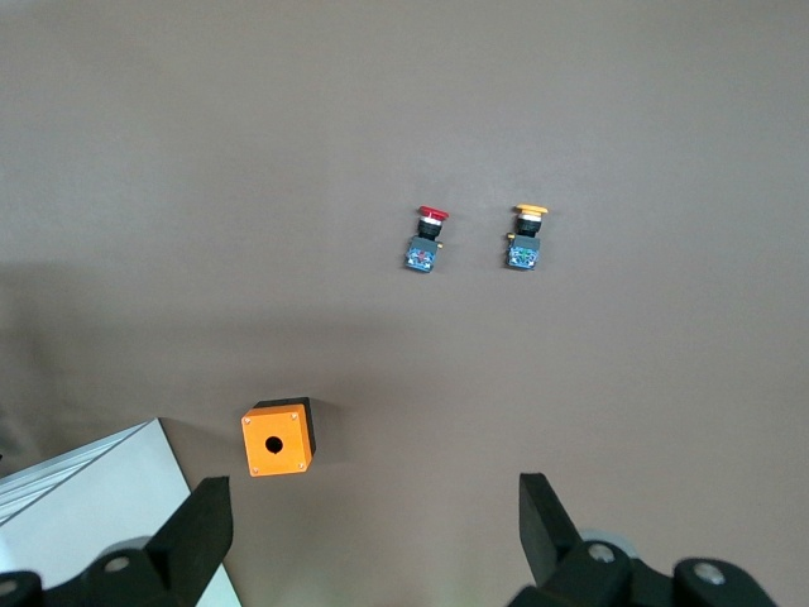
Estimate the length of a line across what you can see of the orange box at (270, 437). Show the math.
Real size ≈ 8.3 cm
Edges: (244, 440), (312, 433)
Apparent size = sqrt((312 - 244)^2 + (440 - 433)^2) = 68 px
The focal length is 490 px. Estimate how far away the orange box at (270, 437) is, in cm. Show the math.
Depth = focal length * real size / apparent size = 490 * 8.3 / 68 = 59.8 cm
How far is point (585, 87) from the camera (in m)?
0.597
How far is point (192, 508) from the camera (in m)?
0.126
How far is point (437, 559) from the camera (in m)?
0.688
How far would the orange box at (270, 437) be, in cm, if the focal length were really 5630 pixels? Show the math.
Depth = focal length * real size / apparent size = 5630 * 8.3 / 68 = 687.2 cm
